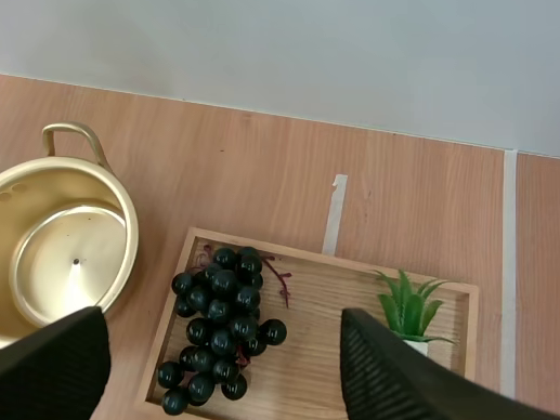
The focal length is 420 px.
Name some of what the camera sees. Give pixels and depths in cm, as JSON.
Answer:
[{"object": "pot", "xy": [36, 248], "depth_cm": 40.6}]

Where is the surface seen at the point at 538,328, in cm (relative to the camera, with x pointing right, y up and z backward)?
(22.6, -10.4, -36.7)

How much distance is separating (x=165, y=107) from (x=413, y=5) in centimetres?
28.5

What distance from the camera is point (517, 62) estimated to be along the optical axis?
12.84 inches

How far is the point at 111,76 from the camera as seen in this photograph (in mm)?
458

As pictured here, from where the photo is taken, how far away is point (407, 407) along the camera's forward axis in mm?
72

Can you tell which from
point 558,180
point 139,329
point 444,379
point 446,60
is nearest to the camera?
point 444,379

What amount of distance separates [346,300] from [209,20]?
26.9 centimetres

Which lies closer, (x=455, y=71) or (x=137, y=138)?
(x=455, y=71)

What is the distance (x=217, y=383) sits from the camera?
0.327 meters

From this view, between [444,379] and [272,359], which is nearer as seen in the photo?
[444,379]

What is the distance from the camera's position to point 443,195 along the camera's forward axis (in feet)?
1.368

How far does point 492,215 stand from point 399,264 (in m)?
0.105

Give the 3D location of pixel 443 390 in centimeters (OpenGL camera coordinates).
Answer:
(2.7, -3.0, -7.0)

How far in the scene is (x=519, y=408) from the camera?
0.064m

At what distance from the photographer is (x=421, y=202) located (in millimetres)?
415

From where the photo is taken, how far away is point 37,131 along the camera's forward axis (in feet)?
1.528

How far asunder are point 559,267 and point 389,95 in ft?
0.728
